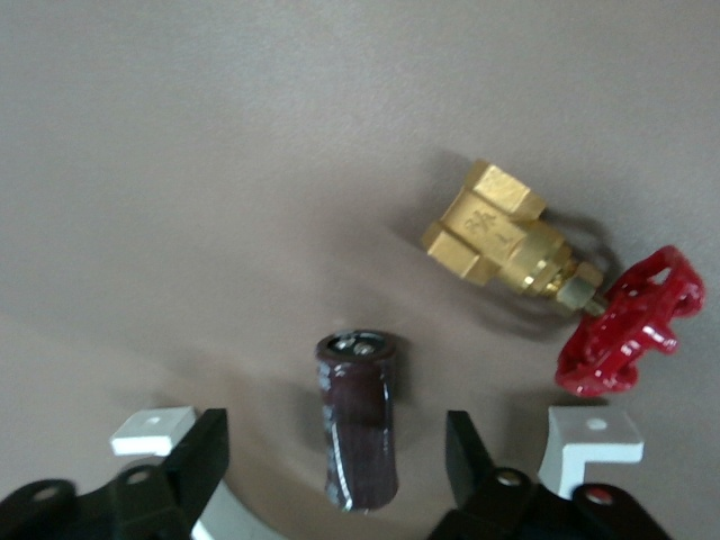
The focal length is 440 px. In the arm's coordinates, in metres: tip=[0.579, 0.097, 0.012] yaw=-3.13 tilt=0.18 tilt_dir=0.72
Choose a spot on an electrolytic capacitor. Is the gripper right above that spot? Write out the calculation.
Electrolytic capacitor: pixel (360, 422)
Spot straight below the gripper: (336, 439)
Offset right in the image: about 0.011 m
Offset up in the image: about 0.012 m
Image right, in the arm's axes = (cos(yaw), sin(yaw)) = (cos(-3.13), sin(-3.13)) = (-1.000, -0.012)
Image up, in the arm's axes = (-sin(yaw), cos(yaw)) = (0.012, -1.000)
Move = offset right * image right + offset up * image up = 0.011 * (-1.000, -0.012) + 0.012 * (0.012, -1.000) = (-0.011, -0.012) m
Target = tip + move = (0.579, 0.097) + (-0.011, -0.012) = (0.568, 0.085) m
Length of the move = sqrt((-0.011)^2 + (-0.012)^2) = 0.016 m
Lined up (within 0.02 m)? 0.016 < 0.02, so yes
